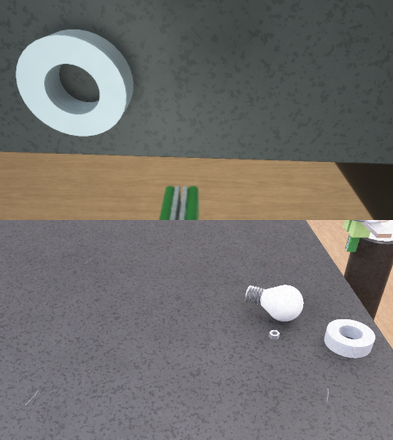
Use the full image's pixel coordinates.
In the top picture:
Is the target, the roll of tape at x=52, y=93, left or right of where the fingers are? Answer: left
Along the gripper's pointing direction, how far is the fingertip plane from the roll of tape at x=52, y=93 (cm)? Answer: around 9.2 centimetres
